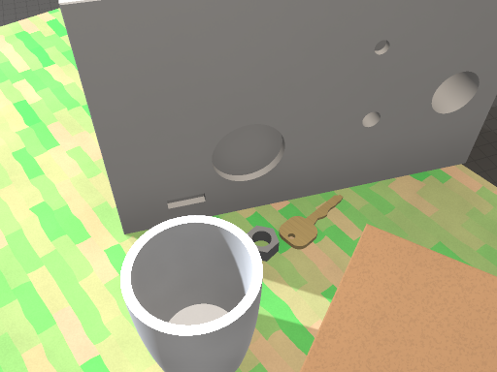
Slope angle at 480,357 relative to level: 23 degrees
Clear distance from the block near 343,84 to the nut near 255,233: 19 mm
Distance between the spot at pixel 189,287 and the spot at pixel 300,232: 72 mm
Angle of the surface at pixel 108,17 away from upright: 0 degrees
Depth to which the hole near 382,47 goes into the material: 3 mm
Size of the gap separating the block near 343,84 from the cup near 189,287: 46 mm
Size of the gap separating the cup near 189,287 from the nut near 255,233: 30 mm
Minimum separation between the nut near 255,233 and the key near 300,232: 4 mm
